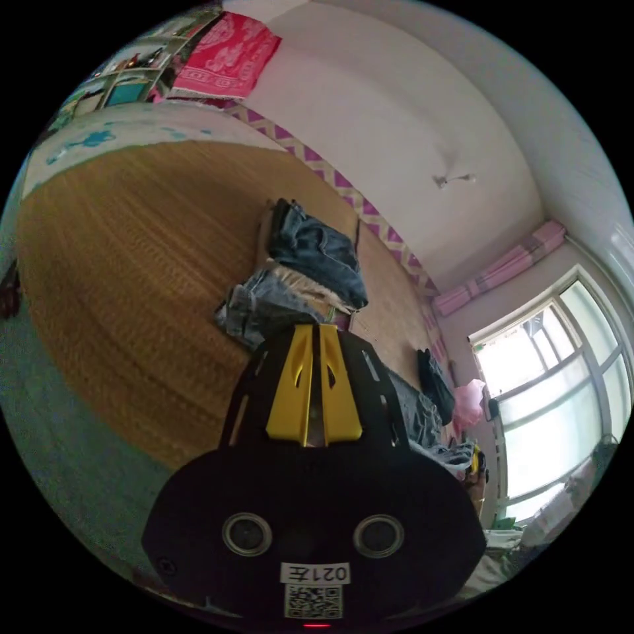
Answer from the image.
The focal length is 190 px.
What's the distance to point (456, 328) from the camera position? 1980 mm
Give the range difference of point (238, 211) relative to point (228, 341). 195 mm
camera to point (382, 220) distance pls 1961 mm
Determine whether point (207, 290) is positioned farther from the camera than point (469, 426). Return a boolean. False
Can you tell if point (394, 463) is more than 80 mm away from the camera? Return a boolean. False
